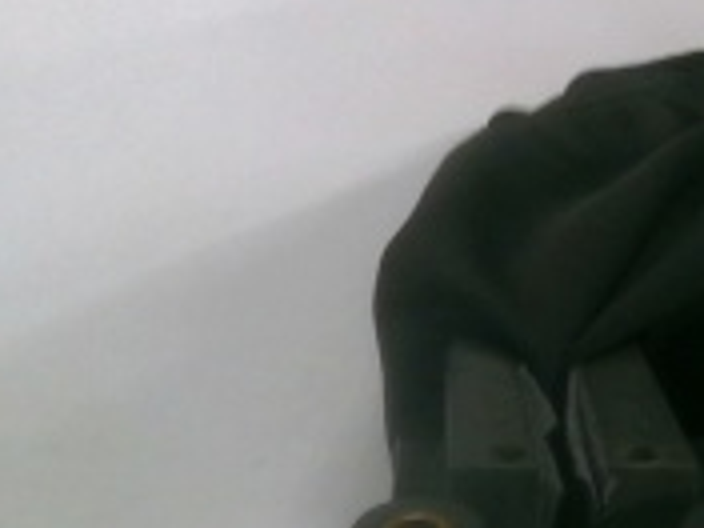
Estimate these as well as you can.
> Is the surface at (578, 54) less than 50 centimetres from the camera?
Yes
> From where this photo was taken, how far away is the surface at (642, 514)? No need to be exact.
7 centimetres
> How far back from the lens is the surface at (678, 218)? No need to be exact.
13 centimetres
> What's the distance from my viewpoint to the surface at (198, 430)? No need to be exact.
22 centimetres
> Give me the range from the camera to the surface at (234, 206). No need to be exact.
27 centimetres
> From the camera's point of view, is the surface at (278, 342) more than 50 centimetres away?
No
